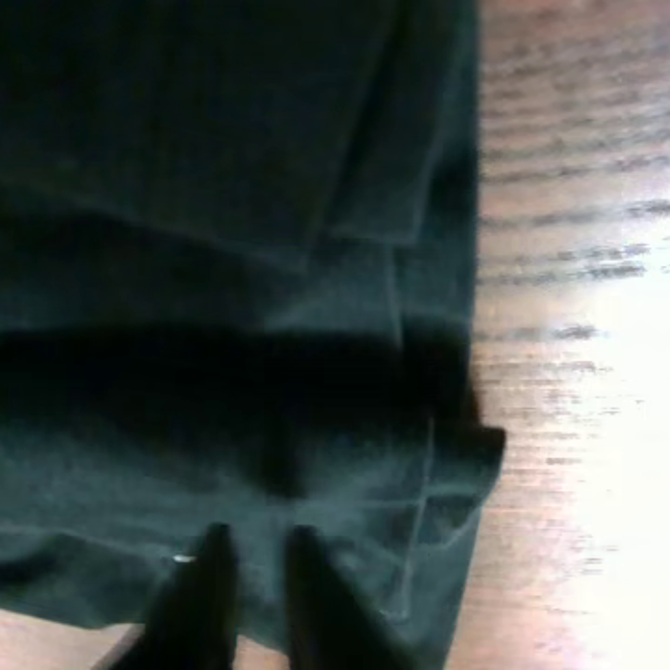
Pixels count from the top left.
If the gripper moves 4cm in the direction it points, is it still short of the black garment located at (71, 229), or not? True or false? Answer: false
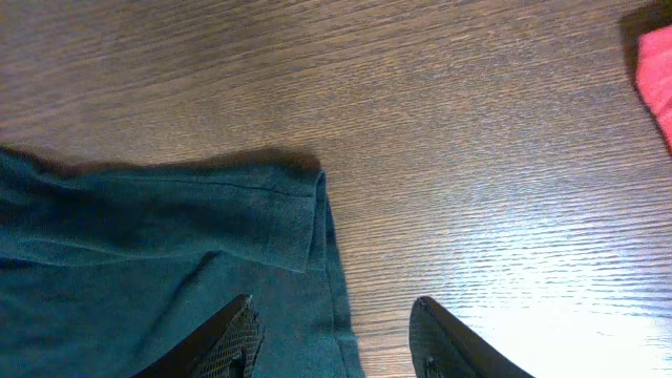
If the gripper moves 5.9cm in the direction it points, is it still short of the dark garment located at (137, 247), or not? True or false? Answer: true
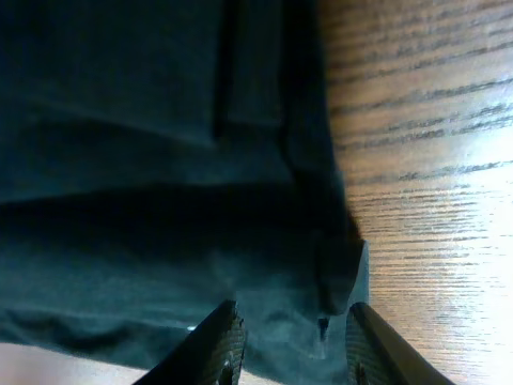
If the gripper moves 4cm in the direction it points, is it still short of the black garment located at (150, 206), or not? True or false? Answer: false
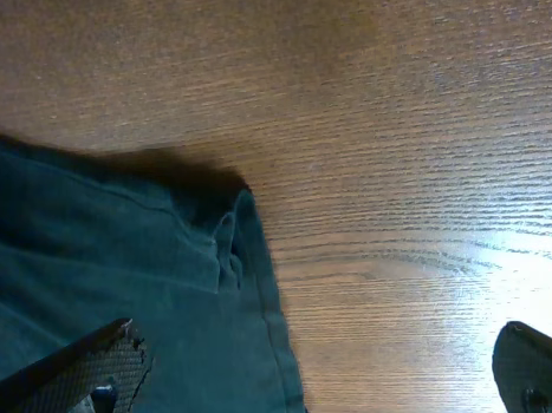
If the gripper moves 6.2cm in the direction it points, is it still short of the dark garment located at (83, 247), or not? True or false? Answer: true
